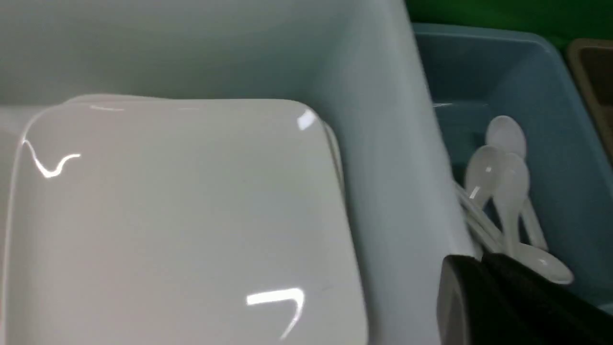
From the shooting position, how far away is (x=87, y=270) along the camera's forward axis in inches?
11.69

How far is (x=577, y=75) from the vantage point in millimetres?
456

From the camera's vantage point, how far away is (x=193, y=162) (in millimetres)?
338

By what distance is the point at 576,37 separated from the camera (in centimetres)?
46.4

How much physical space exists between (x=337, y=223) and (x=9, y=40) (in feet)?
0.881

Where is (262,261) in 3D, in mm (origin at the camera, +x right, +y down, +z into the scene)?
(-35, 63, 328)

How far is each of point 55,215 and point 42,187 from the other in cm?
2.1

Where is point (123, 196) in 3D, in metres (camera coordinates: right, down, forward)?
(-0.135, 0.013, 0.317)

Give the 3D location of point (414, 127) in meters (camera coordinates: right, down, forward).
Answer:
(0.074, -0.036, 0.306)

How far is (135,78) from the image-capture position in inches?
14.02

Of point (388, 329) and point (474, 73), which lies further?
point (474, 73)

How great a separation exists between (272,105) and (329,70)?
0.224ft

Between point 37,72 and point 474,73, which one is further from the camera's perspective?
point 474,73

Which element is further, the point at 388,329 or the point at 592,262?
the point at 592,262

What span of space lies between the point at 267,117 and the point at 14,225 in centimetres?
19.2

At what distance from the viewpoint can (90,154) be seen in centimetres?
31.4

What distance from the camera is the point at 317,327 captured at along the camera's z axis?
0.313m

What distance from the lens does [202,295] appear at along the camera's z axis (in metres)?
0.311

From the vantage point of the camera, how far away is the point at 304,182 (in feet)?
1.167

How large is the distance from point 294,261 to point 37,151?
19.8cm

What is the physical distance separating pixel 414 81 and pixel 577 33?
0.267 meters
